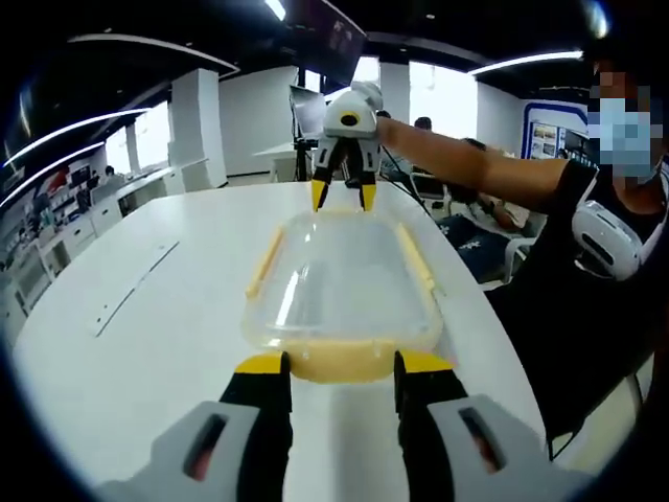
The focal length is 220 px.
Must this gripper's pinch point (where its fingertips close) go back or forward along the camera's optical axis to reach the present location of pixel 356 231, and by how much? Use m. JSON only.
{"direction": "forward", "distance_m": 0.142}

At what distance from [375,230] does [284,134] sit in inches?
180.56

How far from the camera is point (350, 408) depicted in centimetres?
14.7

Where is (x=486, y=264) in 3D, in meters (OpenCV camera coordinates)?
(0.630, 0.062, 0.797)

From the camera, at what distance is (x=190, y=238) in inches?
16.13

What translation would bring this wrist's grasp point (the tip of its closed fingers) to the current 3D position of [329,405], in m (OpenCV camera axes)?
(-0.006, 0.079, 0.026)

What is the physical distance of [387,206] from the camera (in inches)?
21.30

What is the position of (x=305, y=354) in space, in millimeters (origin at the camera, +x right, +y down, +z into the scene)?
(-18, 55, 107)

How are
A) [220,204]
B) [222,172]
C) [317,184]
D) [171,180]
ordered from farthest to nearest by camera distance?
[222,172] → [171,180] → [220,204] → [317,184]

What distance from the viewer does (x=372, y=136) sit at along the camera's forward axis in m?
0.290

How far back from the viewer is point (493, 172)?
32.5 cm

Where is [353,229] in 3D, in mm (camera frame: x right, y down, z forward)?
(17, -24, 266)

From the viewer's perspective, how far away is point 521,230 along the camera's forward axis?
84.0 centimetres

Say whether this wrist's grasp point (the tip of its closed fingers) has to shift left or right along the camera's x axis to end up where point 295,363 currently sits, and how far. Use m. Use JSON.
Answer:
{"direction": "left", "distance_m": 0.022}

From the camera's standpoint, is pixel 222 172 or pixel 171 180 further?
pixel 222 172

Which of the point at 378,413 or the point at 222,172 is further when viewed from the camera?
the point at 222,172

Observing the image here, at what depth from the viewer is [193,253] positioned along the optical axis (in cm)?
35.9

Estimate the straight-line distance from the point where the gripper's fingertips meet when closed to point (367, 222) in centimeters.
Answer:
16.8

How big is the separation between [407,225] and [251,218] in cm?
35.3

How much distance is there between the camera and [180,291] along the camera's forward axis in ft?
0.872

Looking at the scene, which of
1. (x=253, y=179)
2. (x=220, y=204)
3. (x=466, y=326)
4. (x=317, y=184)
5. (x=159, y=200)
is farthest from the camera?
(x=253, y=179)

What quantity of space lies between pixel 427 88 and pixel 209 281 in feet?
17.341

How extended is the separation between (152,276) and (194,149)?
4.024m

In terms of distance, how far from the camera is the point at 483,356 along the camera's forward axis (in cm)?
17.5

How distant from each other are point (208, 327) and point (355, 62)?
1.285 meters

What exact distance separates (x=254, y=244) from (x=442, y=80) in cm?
540.7

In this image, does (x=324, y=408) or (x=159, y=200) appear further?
(x=159, y=200)
